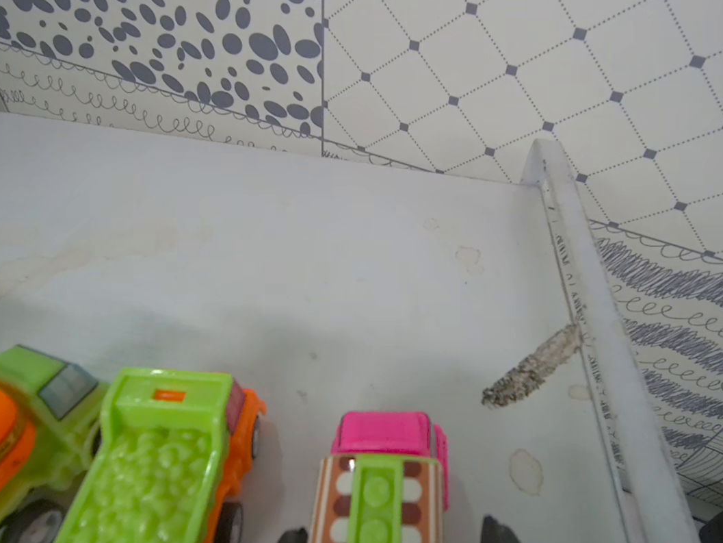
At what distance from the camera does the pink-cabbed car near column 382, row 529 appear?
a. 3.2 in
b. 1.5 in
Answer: a. 3.2 in
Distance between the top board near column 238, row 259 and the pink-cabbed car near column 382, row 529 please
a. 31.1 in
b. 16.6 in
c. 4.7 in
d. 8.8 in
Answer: c. 4.7 in
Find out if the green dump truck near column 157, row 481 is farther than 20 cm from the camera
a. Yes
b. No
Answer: b. No
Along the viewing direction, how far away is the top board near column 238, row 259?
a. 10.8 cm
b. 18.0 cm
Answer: b. 18.0 cm
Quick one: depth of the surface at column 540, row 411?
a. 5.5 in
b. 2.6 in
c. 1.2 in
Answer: a. 5.5 in
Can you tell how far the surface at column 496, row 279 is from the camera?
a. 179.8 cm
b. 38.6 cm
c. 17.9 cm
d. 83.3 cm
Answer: c. 17.9 cm
